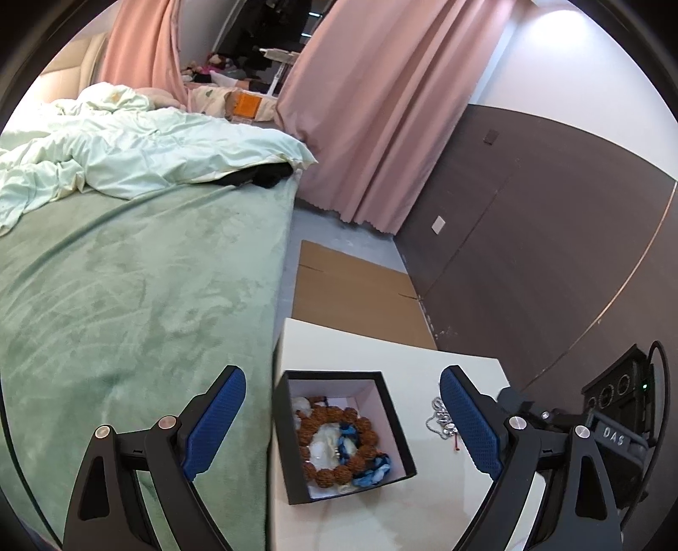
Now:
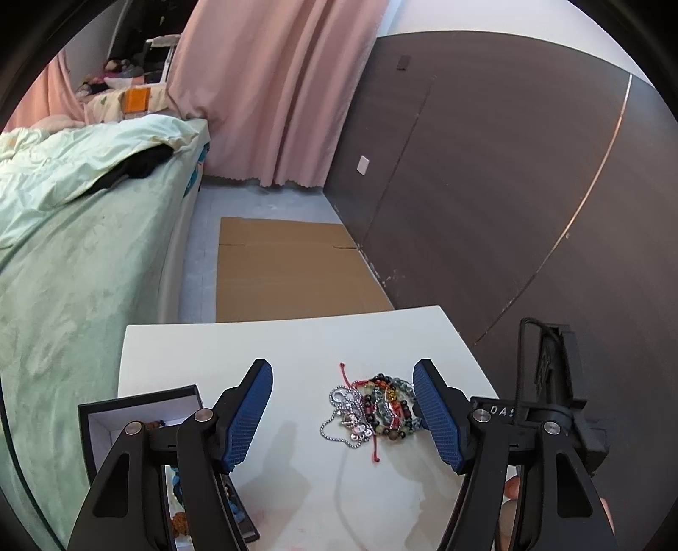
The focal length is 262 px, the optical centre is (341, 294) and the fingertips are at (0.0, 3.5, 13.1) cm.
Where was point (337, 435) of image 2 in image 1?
[435, 428]
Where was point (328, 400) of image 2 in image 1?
[431, 404]
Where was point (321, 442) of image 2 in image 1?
[426, 430]
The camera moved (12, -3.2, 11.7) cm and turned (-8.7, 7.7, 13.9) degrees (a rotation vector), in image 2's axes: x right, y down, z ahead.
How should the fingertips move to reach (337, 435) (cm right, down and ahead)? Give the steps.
Same point in image 1: (435, 428)
Lens distortion: too large to triangulate
Estimated depth ≈ 21.9 cm
Right of the camera ≈ -0.4 cm
Down from the camera ≈ 13.1 cm
From the fingertips = (right, down, depth) - fingertips = (-0.4, 13.1, 21.9) - (0.0, 3.5, 13.1) = (-0.4, 9.6, 8.8) cm
Is that point where the fingertips would close? no
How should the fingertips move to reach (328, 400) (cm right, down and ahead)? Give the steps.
Same point in image 1: (431, 404)
Lens distortion: too large to triangulate
Estimated depth ≈ 24.3 cm
Right of the camera ≈ -1.3 cm
Down from the camera ≈ 10.4 cm
From the fingertips = (right, down, depth) - fingertips = (-1.3, 10.4, 24.3) - (0.0, 3.5, 13.1) = (-1.3, 6.9, 11.2) cm
Is that point where the fingertips would close? no
